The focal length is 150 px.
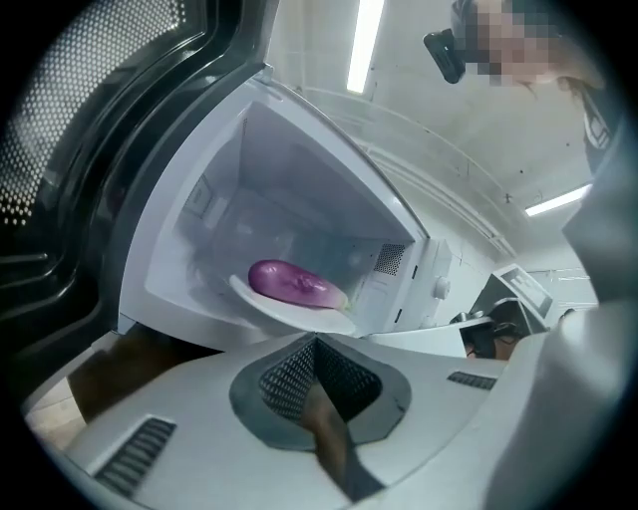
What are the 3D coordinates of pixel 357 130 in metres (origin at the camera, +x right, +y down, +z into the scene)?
(0.630, -2.029, 1.986)

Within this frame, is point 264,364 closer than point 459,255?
Yes

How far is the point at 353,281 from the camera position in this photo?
0.289m

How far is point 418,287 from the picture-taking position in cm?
22.2

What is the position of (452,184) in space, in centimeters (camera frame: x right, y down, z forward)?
(237.8, -127.0, 200.8)

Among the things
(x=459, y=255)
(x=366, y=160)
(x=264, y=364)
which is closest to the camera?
(x=264, y=364)

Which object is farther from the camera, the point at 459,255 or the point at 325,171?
the point at 459,255

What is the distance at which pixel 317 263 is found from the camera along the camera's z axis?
1.313 feet

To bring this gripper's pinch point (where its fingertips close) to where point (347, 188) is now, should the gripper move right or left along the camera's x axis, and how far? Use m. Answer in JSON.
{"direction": "right", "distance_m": 0.028}

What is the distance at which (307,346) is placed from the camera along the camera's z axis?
0.087 meters

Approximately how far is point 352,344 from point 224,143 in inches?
7.35

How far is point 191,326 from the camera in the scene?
0.089 meters

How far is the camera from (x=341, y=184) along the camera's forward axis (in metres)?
0.173

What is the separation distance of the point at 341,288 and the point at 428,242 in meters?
0.188

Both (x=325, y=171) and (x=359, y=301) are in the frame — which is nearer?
(x=325, y=171)

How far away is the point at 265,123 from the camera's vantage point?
109 mm

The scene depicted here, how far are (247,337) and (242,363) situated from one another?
6.1 cm

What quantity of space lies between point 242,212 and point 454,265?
10.458ft

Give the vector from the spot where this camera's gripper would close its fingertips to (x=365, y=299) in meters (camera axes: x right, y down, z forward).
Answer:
(0.074, 0.023, 0.142)

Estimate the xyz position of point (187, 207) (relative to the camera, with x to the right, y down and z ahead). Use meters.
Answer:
(-0.169, -0.063, 0.154)

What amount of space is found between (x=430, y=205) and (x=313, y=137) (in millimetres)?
3023

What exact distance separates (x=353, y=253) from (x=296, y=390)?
0.274 m

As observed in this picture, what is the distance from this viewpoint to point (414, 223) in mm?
209

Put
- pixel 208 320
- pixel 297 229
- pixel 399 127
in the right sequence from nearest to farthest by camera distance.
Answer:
pixel 208 320
pixel 297 229
pixel 399 127

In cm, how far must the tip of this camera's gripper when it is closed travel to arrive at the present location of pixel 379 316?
14.6

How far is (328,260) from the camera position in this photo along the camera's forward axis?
377mm

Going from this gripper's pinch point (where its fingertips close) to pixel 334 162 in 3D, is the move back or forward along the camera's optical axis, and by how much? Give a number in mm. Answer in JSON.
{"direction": "forward", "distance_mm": 29}
